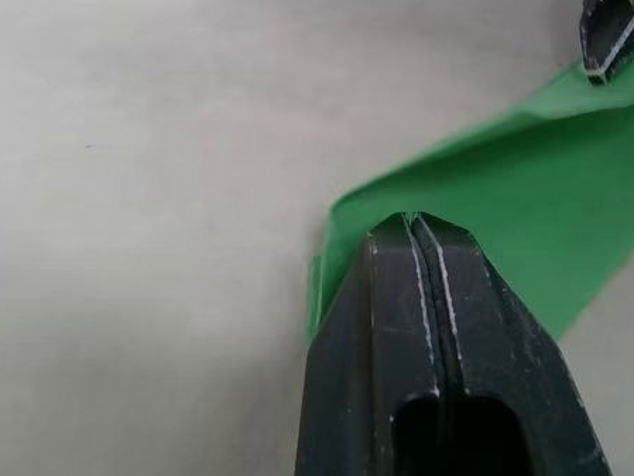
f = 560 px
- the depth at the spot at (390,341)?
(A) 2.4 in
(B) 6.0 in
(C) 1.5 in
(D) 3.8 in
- (A)
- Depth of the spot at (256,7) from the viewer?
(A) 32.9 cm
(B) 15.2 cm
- (B)
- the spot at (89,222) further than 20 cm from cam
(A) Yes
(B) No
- (B)
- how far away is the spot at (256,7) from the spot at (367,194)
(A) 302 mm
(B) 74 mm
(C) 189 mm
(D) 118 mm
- (B)
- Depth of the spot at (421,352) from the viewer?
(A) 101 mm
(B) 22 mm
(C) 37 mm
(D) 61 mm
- (D)
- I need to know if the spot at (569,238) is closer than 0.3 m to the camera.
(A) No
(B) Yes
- (B)
